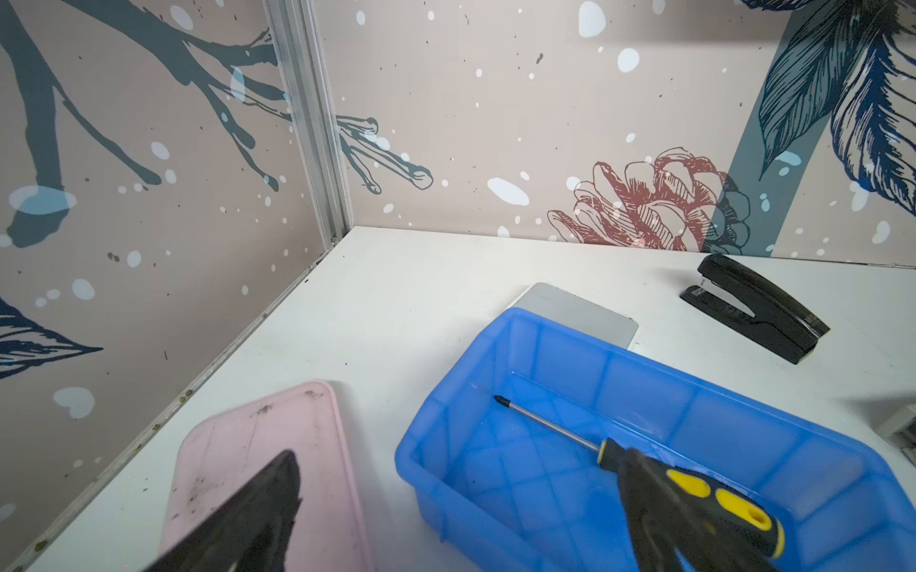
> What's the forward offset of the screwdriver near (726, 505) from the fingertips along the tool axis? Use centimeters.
3.0 cm
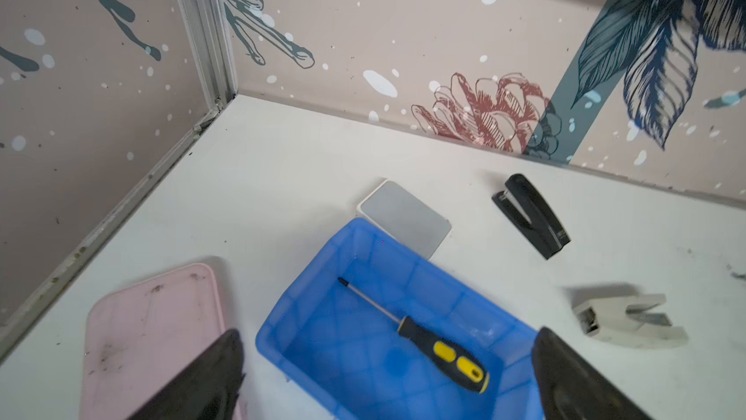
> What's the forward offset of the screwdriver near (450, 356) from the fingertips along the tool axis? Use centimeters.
9.3 cm
